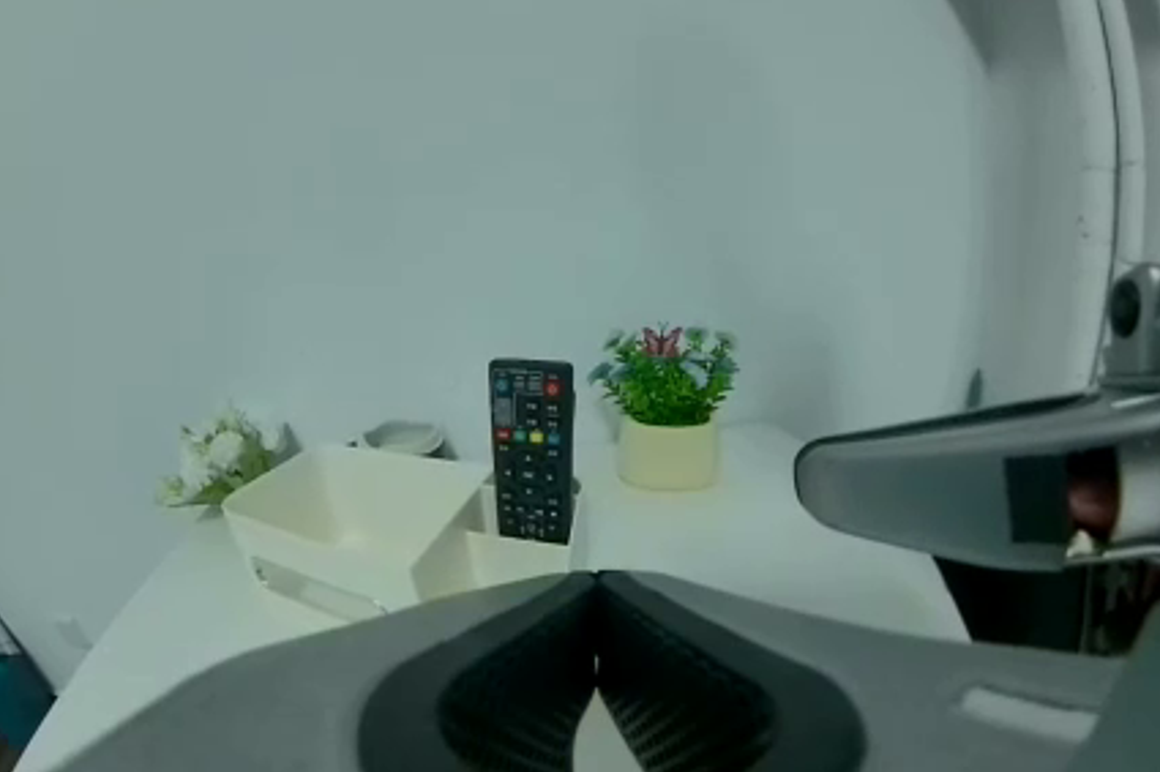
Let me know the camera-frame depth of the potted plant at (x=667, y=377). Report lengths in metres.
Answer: about 0.449m
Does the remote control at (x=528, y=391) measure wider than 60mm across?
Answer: no
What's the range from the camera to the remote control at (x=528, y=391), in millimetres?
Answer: about 233mm
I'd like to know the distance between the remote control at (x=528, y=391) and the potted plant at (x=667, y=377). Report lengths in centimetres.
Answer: about 24.5cm
